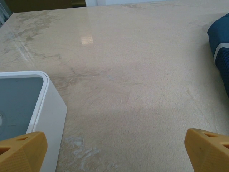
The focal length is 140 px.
left or right the glossy round-cornered white box at (x=54, y=115): left
fingertip plane to the glossy round-cornered white box at (x=54, y=115) (inches): 2
